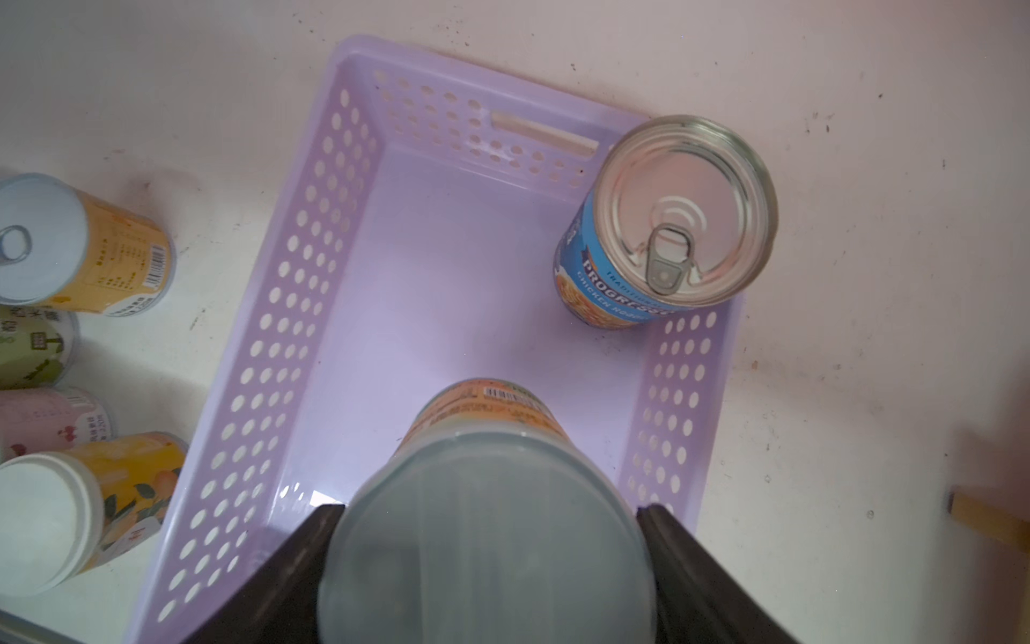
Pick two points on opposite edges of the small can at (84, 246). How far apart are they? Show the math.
Actual size ≈ 7.0 cm
Edges: (77, 310), (90, 195)
Size in the image = sqrt((90 - 77)^2 + (310 - 195)^2) = 116 px
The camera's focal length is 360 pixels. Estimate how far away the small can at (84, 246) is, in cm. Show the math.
Depth = focal length * actual size / size in the image = 360 * 7.0 / 116 = 21.7 cm
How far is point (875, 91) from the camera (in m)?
0.303
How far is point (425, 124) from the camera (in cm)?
25.5
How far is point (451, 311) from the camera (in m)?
0.274
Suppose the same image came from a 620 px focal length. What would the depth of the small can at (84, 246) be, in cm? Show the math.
Depth = focal length * actual size / size in the image = 620 * 7.0 / 116 = 37.4 cm
